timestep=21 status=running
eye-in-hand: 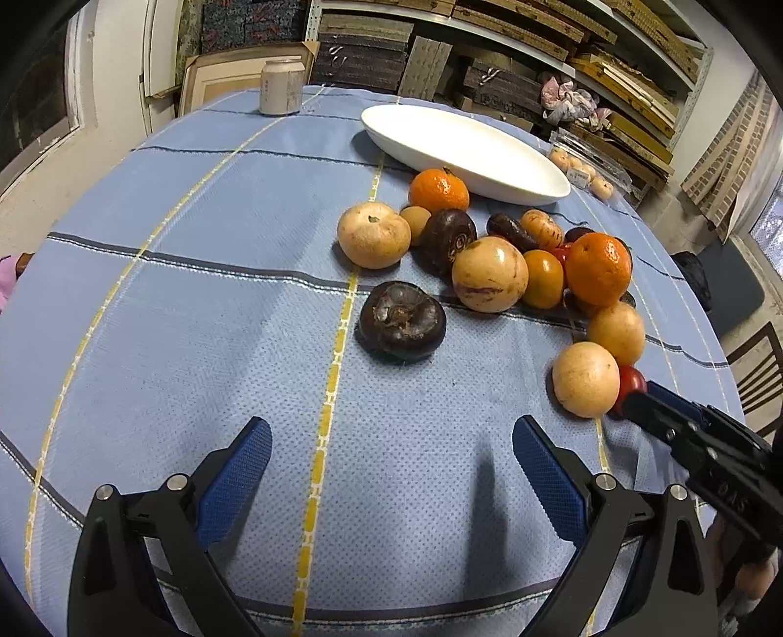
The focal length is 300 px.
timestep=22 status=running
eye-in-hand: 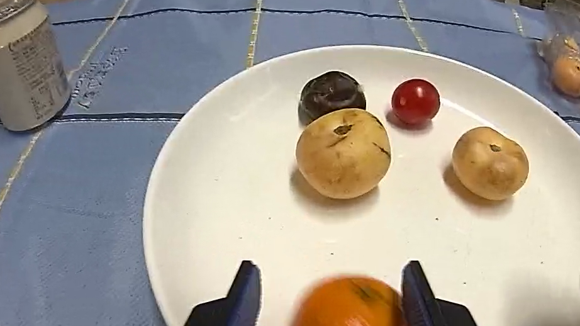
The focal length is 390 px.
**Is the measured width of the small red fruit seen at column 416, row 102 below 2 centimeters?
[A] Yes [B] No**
B

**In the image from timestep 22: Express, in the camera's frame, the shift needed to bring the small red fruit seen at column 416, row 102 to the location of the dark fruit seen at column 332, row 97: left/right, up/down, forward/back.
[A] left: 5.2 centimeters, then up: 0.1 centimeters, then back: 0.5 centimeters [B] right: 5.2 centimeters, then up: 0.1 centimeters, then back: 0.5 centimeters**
A

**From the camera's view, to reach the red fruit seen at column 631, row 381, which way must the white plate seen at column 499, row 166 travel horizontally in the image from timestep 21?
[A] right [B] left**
A

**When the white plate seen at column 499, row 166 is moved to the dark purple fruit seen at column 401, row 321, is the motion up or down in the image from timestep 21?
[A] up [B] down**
B

